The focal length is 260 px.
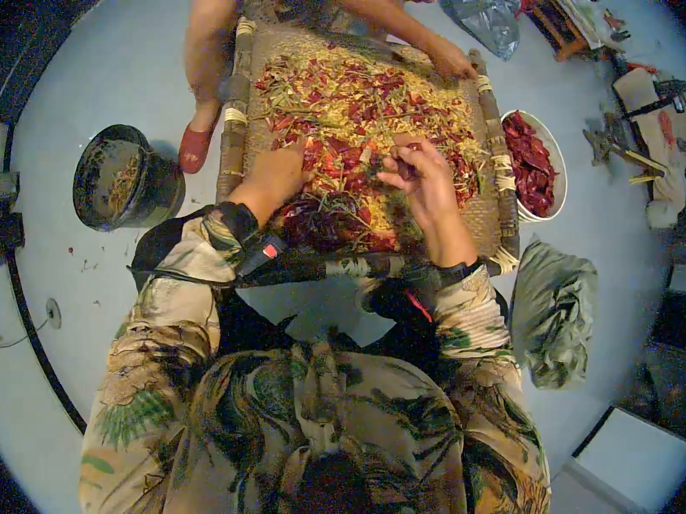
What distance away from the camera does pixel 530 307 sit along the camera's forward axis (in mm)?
755

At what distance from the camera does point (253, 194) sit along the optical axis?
31.1cm

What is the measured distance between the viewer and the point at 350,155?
0.47 meters

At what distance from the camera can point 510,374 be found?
263 millimetres

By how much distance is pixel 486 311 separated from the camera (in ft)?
1.02

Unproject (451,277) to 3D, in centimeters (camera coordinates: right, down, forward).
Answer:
(13.9, 2.7, 32.0)

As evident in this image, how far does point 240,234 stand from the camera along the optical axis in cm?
29.3

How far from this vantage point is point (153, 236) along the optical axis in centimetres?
29.0

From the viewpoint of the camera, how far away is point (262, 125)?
432 mm

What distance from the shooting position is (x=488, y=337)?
30.9 cm
